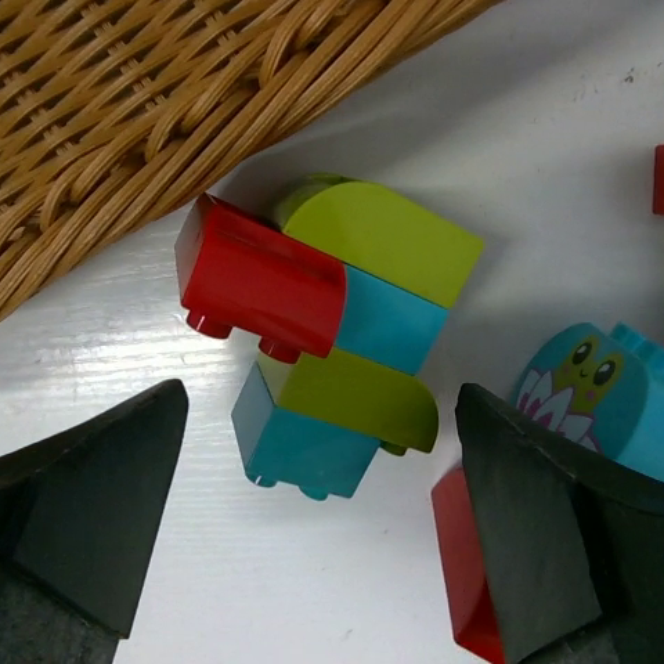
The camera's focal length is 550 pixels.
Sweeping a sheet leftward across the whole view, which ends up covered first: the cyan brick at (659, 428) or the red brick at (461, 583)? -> the cyan brick
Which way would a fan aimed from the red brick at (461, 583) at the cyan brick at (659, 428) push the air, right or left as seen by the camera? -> right
